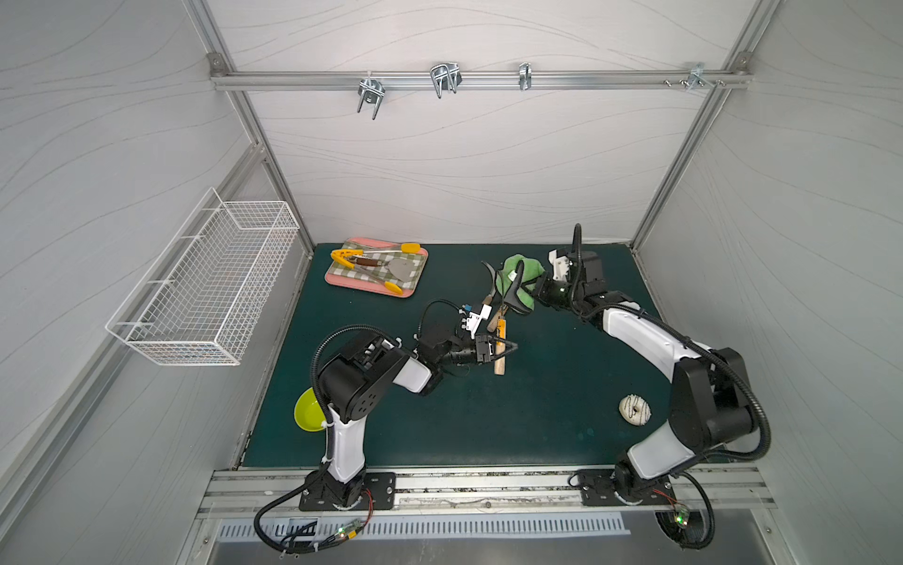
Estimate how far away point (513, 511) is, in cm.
72.7
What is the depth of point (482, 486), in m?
0.767
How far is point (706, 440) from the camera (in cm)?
45.3
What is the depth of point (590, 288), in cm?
70.7
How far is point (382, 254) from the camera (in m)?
1.195
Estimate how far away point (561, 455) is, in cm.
80.6
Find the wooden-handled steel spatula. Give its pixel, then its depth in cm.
(400, 269), 115.0 cm
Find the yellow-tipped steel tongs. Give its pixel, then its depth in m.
(342, 255), 1.162 m
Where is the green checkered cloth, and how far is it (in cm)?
(378, 264), 115.0 cm
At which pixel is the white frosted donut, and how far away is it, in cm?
(633, 408), 84.6 cm
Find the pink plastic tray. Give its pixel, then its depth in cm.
(381, 286), 110.7 cm
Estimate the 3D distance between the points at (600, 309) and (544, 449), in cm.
39.9
